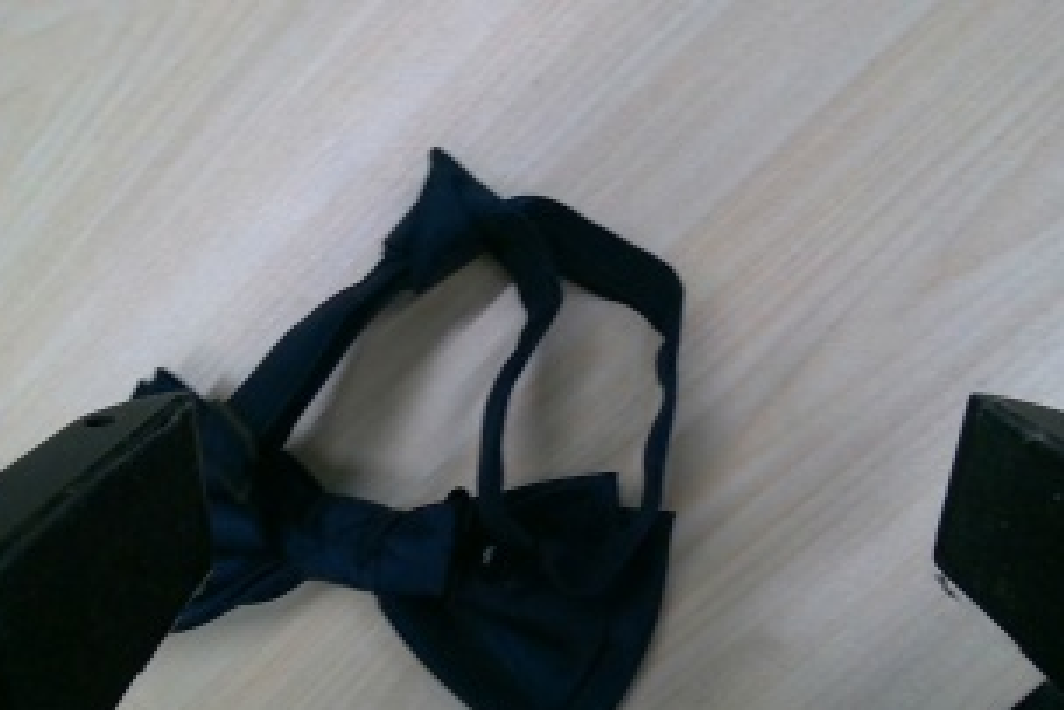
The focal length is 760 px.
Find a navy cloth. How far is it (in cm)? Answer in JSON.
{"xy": [512, 575], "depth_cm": 14.3}
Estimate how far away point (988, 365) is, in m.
0.144
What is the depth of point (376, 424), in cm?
16.0
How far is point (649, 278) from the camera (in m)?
0.145
